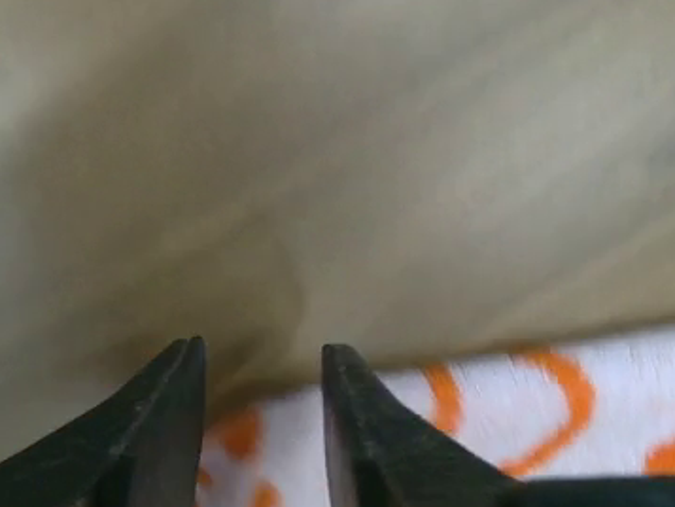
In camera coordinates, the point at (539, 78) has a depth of 171 millimeters.
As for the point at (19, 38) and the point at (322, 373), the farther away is the point at (322, 373).
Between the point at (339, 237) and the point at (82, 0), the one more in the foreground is the point at (82, 0).
